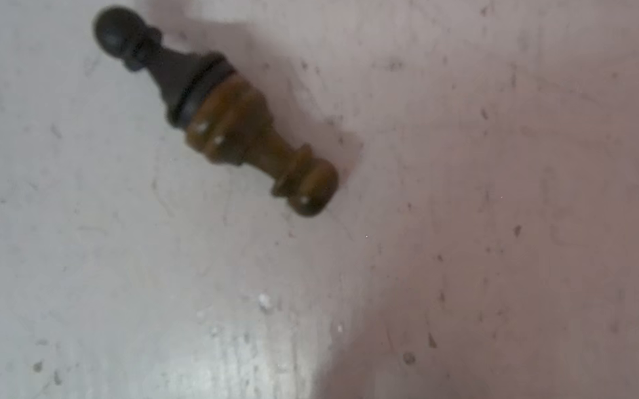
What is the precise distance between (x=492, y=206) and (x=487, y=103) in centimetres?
2.0

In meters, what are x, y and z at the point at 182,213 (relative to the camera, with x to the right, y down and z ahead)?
(-0.028, 0.003, 0.105)

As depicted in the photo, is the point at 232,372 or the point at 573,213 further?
the point at 232,372

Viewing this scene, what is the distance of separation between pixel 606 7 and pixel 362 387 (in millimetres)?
92

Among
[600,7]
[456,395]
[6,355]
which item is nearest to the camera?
[600,7]

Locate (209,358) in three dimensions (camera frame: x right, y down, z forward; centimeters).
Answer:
(-2.4, 3.4, 11.2)

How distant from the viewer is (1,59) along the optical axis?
0.107 meters

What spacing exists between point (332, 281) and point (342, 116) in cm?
3.4

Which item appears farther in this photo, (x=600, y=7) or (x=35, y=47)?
(x=35, y=47)

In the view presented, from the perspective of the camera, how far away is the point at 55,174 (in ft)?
0.358

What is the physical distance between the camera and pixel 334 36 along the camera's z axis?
0.092 meters

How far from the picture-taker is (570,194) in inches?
3.40

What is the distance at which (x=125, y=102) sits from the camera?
0.337 ft

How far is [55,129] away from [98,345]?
0.046 m

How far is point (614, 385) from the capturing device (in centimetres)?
9.1

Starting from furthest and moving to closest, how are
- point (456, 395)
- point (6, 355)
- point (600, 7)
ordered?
point (6, 355) → point (456, 395) → point (600, 7)

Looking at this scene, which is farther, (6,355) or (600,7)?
(6,355)

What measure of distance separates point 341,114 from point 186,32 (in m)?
0.034

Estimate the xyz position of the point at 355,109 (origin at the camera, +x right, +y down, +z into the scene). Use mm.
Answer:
(8, -17, 93)

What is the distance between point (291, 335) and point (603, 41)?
0.289 ft

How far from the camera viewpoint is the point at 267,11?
0.094m

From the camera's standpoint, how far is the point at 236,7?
0.095m

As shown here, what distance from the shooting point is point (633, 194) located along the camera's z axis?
3.28 inches
